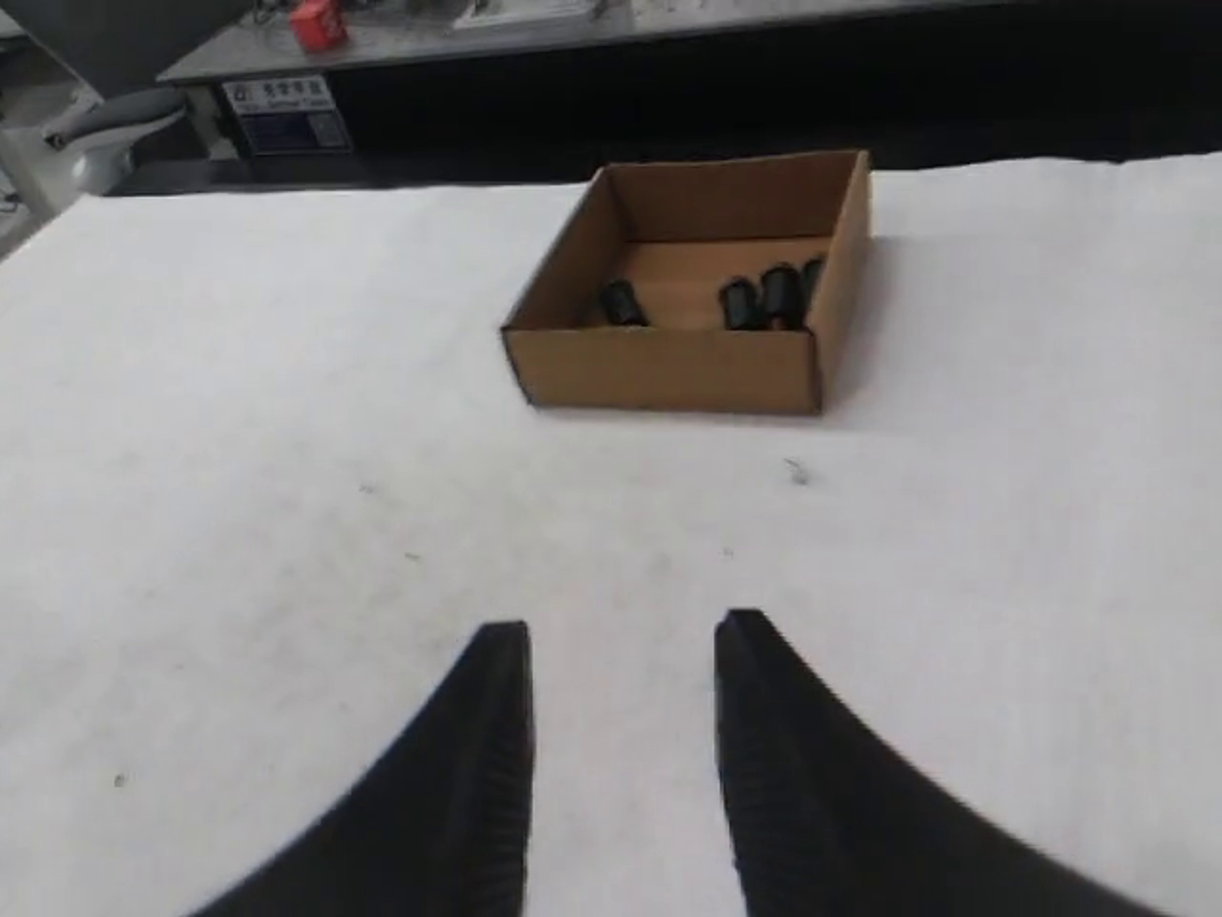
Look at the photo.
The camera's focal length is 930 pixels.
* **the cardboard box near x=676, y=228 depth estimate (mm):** 560
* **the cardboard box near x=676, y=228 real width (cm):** 16.3
